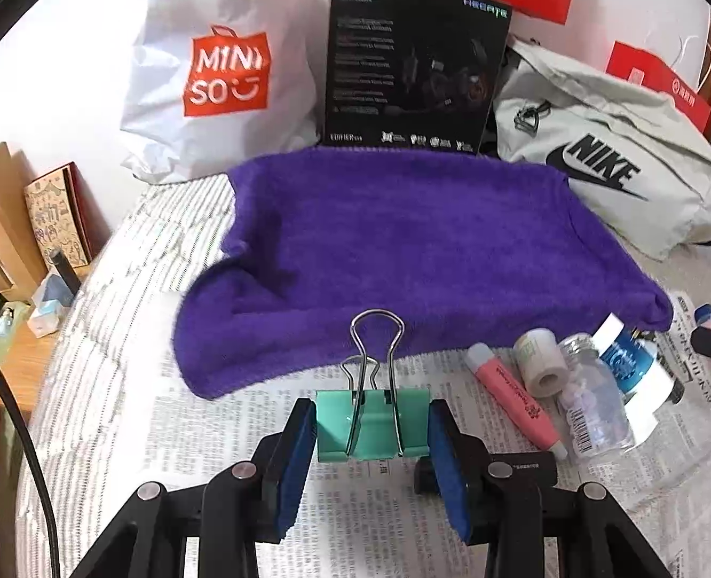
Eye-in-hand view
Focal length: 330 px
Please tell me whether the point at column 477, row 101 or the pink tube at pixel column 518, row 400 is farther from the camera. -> the point at column 477, row 101
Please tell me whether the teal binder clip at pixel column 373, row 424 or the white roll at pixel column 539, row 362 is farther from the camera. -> the white roll
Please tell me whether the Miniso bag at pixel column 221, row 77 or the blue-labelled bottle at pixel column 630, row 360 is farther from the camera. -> the Miniso bag
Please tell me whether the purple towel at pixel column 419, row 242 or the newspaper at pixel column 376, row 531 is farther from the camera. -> the purple towel
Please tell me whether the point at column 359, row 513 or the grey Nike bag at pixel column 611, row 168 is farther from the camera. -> the grey Nike bag at pixel column 611, row 168
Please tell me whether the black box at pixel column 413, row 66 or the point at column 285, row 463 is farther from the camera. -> the black box at pixel column 413, row 66
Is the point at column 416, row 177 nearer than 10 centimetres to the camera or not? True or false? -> false
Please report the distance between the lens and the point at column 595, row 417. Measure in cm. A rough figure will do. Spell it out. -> thirteen centimetres
